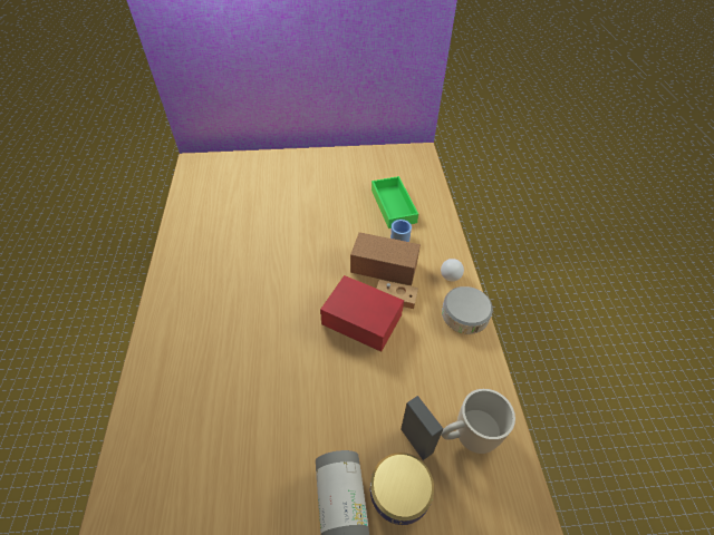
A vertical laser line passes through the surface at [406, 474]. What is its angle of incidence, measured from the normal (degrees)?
0
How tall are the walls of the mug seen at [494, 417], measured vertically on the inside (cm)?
6.3
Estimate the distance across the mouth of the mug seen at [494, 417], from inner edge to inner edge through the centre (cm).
6.7
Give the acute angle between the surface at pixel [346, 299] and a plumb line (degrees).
90
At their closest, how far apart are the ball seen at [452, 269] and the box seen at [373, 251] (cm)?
4.7
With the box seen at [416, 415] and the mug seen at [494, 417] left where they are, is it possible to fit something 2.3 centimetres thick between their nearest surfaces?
No.
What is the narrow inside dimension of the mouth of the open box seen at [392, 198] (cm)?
5.8
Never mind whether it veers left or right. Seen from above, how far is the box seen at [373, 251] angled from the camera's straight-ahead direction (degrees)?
75
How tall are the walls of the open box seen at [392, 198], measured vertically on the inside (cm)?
2.4
